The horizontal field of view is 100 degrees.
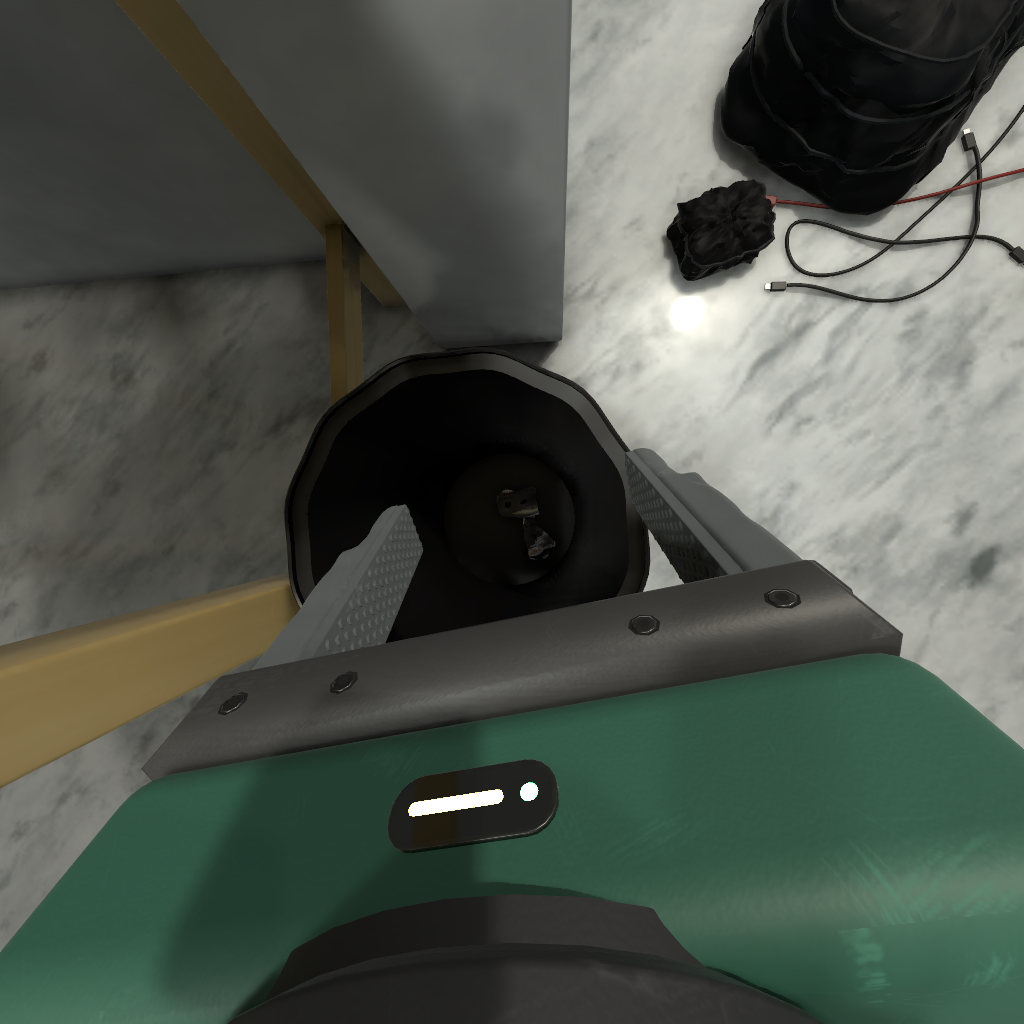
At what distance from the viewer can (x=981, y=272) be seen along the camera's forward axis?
525mm

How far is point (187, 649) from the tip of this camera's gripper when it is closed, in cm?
19.5

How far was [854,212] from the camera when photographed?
52.5cm

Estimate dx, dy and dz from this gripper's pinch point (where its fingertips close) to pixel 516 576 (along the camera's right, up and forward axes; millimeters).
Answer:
(3, -93, 404)

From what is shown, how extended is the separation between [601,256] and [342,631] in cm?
61.5

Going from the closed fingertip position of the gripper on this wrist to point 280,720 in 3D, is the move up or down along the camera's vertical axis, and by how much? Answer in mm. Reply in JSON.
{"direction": "down", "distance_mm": 37}

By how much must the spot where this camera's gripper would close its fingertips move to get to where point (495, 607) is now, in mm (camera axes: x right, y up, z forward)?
(-22, -115, 313)

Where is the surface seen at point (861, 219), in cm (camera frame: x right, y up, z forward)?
(44.1, 36.9, 53.8)

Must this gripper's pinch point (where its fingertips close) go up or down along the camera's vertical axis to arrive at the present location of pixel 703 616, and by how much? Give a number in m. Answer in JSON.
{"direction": "down", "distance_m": 0.020}

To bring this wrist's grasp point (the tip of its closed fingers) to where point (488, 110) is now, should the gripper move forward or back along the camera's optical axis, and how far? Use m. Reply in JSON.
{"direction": "forward", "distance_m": 0.053}

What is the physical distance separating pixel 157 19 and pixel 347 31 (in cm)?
15.1

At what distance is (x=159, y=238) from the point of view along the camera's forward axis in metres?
0.557

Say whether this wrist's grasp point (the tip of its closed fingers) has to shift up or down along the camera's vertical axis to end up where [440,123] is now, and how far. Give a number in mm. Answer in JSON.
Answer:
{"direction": "up", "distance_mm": 220}

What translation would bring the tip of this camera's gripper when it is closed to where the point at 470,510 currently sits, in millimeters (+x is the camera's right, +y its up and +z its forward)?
(-61, -2, 409)

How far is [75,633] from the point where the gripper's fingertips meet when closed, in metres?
0.212

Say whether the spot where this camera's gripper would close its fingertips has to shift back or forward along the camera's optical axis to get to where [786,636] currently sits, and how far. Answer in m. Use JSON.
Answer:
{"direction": "back", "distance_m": 0.128}

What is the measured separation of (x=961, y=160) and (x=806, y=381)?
318mm

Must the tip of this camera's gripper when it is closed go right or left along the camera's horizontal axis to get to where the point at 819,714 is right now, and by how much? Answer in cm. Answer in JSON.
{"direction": "right", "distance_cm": 3.0}

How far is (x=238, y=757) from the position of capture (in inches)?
2.52

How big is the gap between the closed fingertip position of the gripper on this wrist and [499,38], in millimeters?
221
